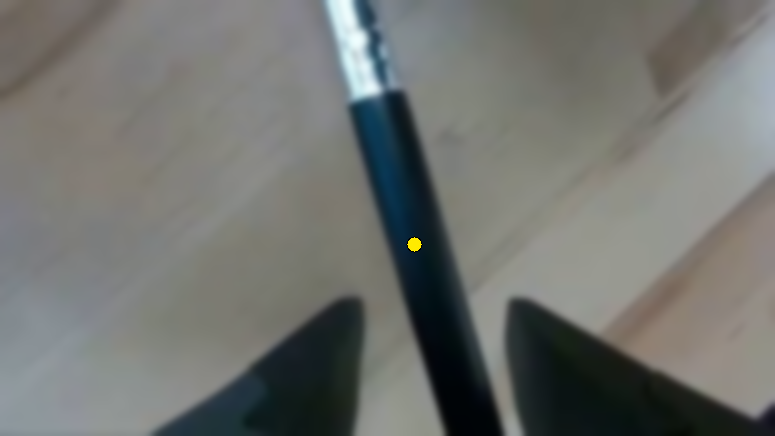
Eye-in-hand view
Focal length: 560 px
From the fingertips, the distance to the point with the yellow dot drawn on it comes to 3 centimeters.
